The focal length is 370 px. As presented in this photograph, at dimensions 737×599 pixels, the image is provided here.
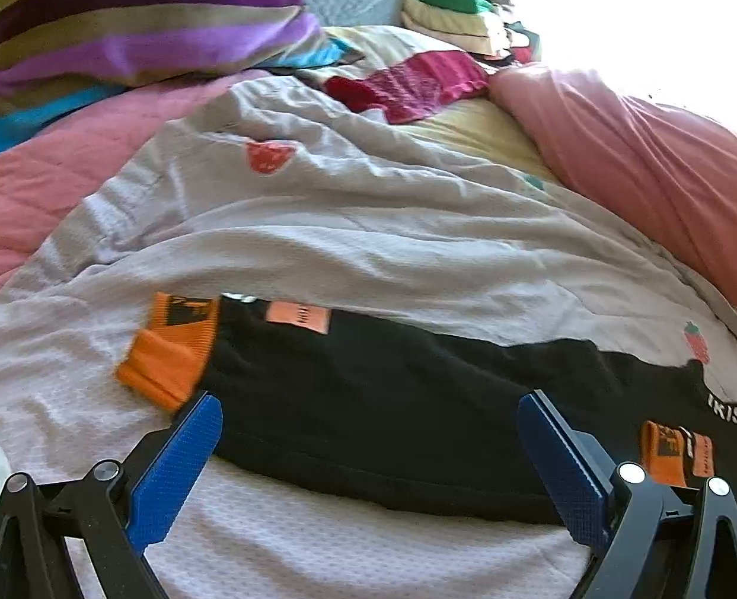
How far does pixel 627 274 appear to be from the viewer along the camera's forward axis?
1.241 feet

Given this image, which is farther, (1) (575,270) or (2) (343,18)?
(2) (343,18)

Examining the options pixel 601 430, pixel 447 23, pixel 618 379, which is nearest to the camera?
pixel 601 430

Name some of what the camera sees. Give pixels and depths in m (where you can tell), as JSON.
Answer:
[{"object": "pale lilac sheet", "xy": [338, 238], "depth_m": 0.283}, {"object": "magenta garment", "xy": [409, 83], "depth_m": 0.613}, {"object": "striped pillow", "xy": [130, 18]}, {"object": "black garment", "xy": [398, 410], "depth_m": 0.208}]

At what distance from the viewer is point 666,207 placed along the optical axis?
0.397 metres

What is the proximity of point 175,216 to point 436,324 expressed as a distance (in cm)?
23.9

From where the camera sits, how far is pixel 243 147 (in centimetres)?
30.5

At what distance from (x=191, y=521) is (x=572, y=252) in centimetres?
42.0

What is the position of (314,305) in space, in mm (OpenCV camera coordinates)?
(-38, 4, 259)

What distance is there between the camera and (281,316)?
23.7 cm

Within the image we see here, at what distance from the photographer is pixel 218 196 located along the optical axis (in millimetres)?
302

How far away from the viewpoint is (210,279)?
0.240 metres

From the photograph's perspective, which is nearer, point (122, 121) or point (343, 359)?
point (343, 359)

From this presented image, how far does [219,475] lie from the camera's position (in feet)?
0.528

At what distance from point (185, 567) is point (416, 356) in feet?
0.621

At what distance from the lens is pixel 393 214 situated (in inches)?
13.66

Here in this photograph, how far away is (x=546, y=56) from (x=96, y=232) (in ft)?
9.203

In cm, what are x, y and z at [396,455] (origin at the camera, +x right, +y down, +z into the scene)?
(1.6, 8.5, 18.7)
